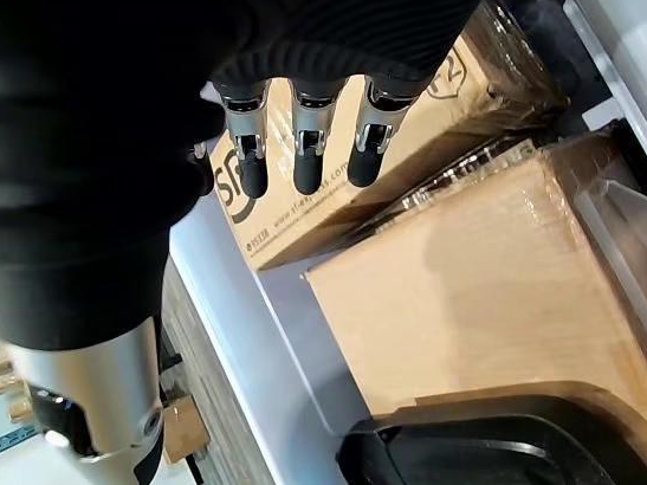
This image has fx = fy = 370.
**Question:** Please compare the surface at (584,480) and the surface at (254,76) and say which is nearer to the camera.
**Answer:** The surface at (254,76).

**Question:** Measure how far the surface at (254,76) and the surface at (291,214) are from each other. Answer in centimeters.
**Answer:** 27.3 cm.

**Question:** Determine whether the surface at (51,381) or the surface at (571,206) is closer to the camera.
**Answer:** The surface at (51,381).

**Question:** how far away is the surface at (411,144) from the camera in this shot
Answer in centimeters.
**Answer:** 25.8 cm.

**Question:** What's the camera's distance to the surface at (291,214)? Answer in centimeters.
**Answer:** 36.3 cm.

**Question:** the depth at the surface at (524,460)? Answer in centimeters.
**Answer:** 30.2 cm.

